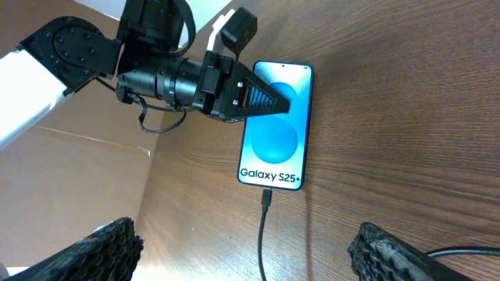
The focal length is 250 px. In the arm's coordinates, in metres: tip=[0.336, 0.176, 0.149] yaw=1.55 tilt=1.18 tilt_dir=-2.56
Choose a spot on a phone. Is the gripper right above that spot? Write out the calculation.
Phone: pixel (271, 168)
Spot straight below the gripper: (429, 245)
Error right in the image ≈ -0.132 m
Error up in the image ≈ 0.088 m
Image right, in the arm's axes = (cos(yaw), sin(yaw)) = (cos(1.55), sin(1.55)) = (0.021, 1.000)
Image up, in the arm's axes = (-sin(yaw), cos(yaw)) = (-1.000, 0.021)
Move = error right · image right + error up · image up = -0.132 · (0.021, 1.000) + 0.088 · (-1.000, 0.021) = (-0.091, -0.130) m
New position = tip + move = (0.336, 0.176) + (-0.091, -0.130) = (0.245, 0.046) m
Length of the move = √((-0.091)² + (-0.130)²) = 0.159 m
Lined up (within 0.02 m)? 0.159 ≥ 0.02, so no
